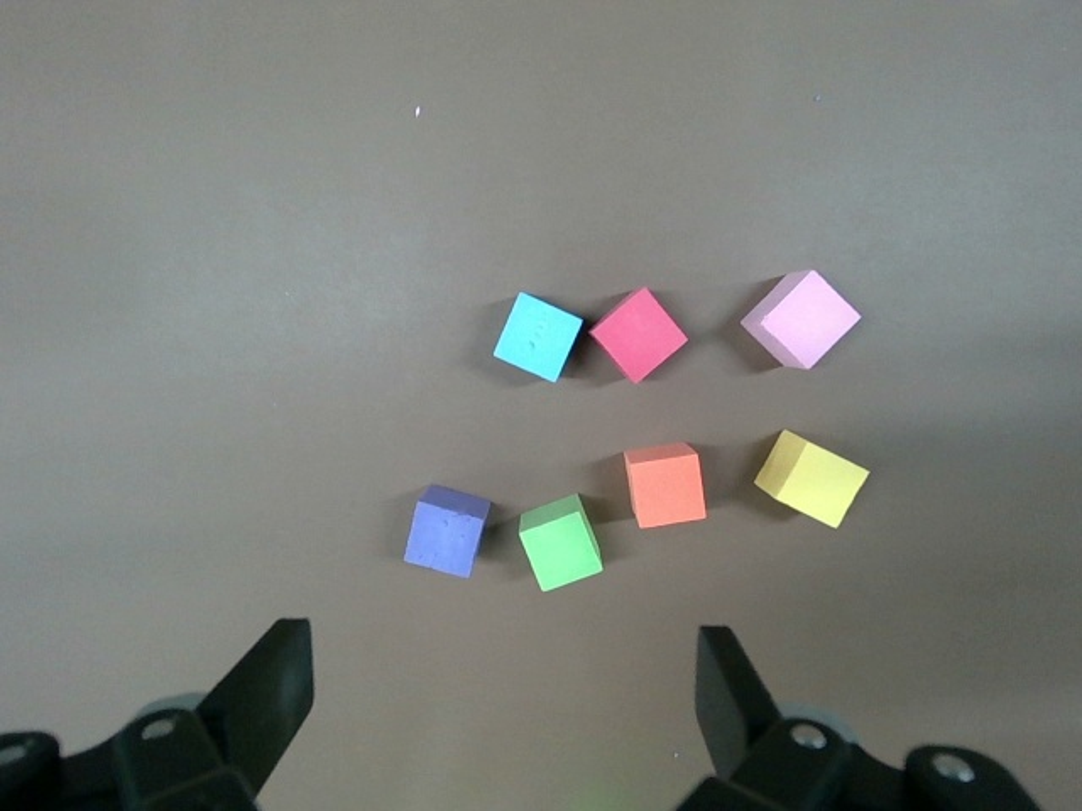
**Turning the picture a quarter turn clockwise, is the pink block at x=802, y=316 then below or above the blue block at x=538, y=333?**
Below

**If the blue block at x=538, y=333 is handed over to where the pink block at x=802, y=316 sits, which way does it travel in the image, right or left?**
Right

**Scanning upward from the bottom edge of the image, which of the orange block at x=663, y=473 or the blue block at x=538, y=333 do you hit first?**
The orange block

